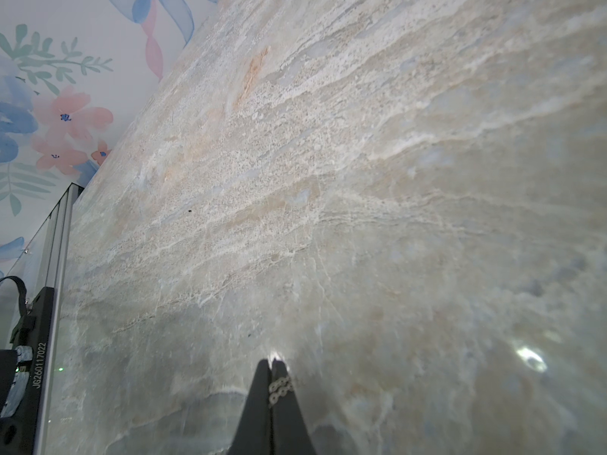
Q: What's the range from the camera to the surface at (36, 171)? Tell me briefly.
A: The camera is 14.8 in from the surface at (36, 171).
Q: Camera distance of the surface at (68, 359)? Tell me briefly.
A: I'd say 8.2 in.
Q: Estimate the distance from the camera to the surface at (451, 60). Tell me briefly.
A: Roughly 4.9 in from the viewpoint.
